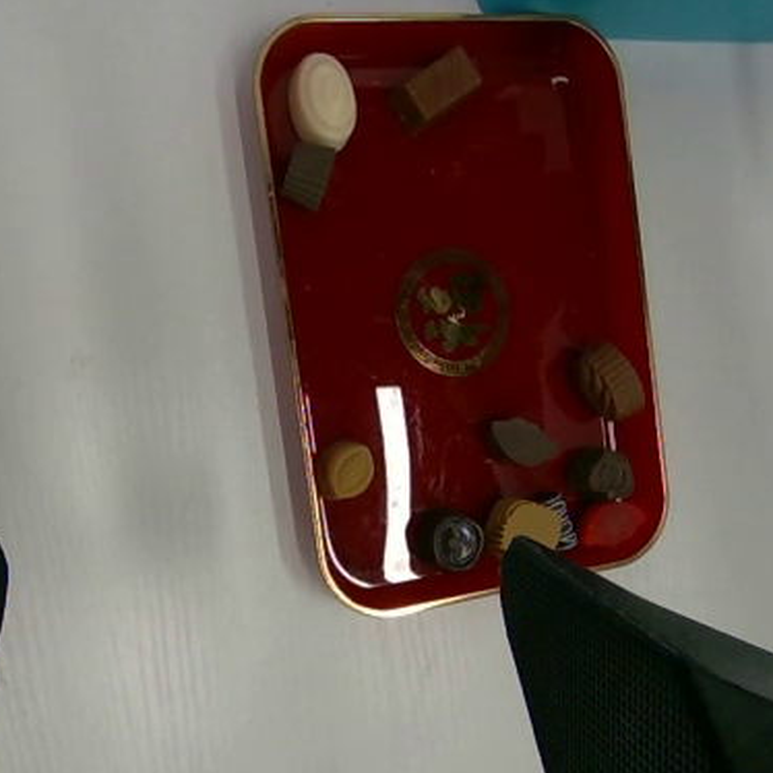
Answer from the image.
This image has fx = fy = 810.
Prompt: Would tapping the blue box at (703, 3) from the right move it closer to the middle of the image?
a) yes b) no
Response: a

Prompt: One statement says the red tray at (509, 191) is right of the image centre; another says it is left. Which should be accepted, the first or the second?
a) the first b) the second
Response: a

